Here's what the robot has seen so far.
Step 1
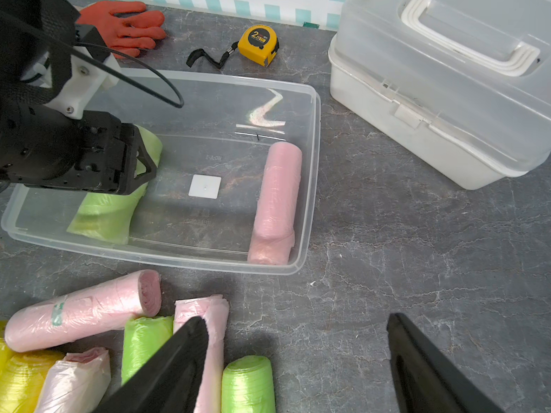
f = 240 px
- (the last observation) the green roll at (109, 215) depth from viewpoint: 298 millimetres
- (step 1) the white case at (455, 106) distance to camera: 235 millimetres
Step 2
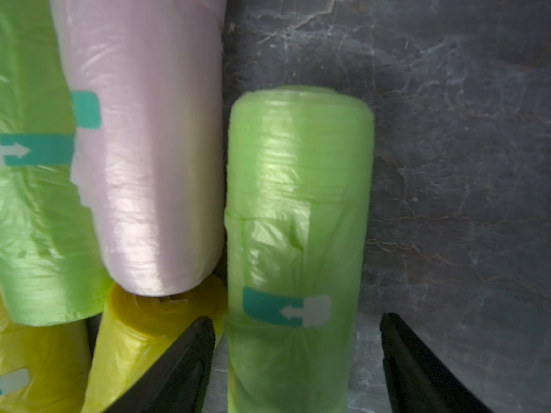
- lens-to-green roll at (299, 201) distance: 67 millimetres
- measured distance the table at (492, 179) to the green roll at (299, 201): 87 millimetres
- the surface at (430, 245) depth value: 103 millimetres
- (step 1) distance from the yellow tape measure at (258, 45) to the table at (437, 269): 406 millimetres
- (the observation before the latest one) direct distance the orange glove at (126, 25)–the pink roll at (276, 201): 429 millimetres
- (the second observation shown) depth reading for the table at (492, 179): 90 millimetres
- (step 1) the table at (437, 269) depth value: 280 millimetres
